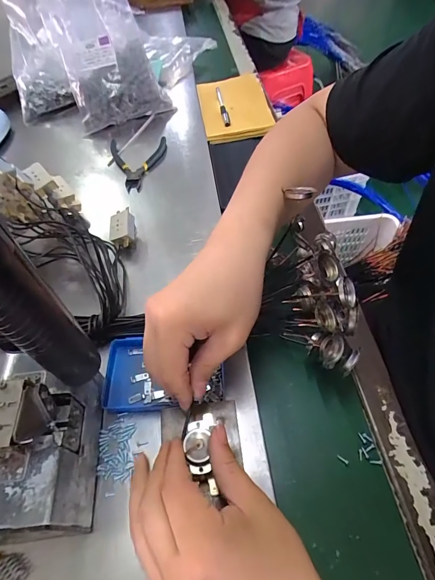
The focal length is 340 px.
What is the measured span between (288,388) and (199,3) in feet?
4.199

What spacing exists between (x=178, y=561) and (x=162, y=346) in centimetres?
12.1

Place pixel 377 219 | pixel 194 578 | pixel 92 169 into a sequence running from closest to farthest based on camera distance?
1. pixel 194 578
2. pixel 92 169
3. pixel 377 219

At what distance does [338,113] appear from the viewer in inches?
13.79

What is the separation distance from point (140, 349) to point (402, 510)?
27.2cm

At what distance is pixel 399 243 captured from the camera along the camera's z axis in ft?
3.467

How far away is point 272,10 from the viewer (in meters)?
1.257

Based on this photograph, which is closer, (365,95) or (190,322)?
(190,322)

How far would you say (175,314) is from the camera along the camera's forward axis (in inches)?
9.15

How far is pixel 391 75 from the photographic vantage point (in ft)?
1.009

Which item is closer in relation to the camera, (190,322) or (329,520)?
(190,322)

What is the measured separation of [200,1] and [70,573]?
1440mm

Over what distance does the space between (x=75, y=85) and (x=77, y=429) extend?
22.84 inches

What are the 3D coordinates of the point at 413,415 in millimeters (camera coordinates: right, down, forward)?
(184, 118, 323)

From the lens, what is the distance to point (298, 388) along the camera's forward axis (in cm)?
35.3

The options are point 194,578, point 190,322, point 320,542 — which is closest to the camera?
point 194,578

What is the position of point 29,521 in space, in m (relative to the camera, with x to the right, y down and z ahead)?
(-0.114, 0.140, 0.208)

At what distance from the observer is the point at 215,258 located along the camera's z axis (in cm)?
25.8

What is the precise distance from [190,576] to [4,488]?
13.0 cm

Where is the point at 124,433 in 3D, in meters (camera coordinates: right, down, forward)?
(-0.085, 0.130, 0.312)

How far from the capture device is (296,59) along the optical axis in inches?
57.45

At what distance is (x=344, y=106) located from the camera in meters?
0.346
